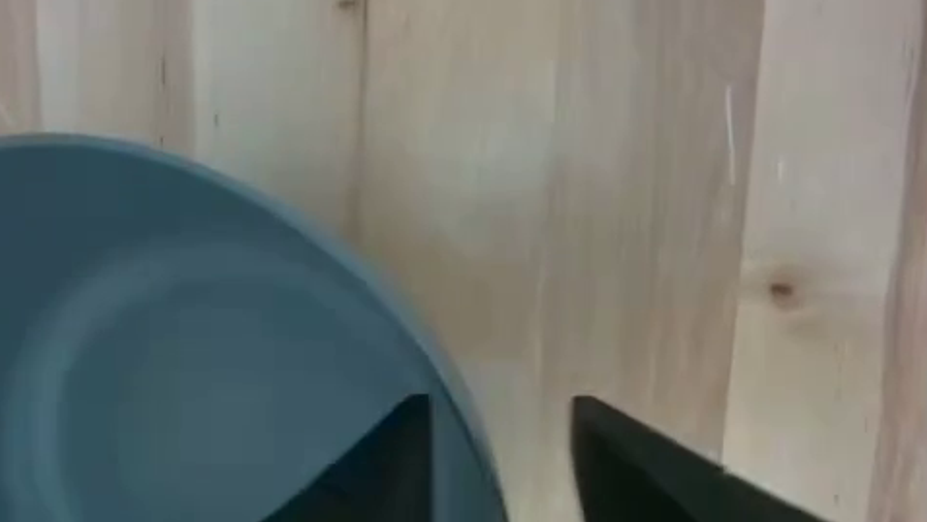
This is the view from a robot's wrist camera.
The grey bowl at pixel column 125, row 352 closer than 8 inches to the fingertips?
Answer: yes
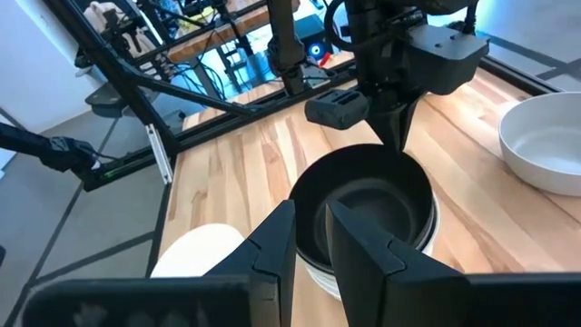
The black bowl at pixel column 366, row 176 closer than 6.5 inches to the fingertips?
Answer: no
